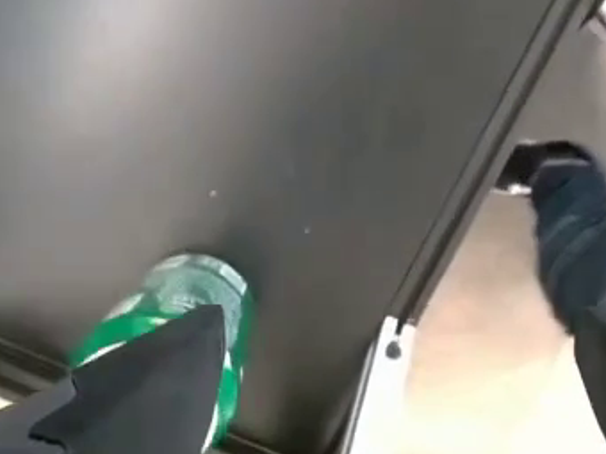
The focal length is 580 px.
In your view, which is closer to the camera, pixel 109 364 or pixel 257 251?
pixel 109 364

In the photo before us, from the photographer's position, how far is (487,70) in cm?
32.3

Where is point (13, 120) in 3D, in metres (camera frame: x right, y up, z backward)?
(-0.153, 0.057, -0.318)

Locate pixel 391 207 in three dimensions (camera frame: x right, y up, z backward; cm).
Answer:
(5.2, 1.1, -33.8)

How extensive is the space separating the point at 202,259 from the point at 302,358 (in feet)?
0.28

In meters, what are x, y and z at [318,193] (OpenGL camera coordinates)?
(0.009, 0.019, -0.334)

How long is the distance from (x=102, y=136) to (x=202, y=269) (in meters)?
0.09

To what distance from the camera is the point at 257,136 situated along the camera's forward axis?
325mm

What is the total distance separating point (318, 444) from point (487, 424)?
0.367 feet

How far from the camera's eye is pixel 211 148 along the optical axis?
0.33 m

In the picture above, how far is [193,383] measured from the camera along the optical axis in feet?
0.30

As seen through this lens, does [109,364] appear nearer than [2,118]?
Yes

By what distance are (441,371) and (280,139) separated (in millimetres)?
176

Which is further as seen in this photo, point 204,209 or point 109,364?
point 204,209

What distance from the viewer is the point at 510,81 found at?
32.4 centimetres

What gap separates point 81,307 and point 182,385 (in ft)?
0.91

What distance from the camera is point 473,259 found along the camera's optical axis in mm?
345

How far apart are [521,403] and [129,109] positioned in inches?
11.88

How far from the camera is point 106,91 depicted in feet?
1.04

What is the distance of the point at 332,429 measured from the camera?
1.201 feet

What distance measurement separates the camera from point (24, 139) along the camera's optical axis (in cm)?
32.0
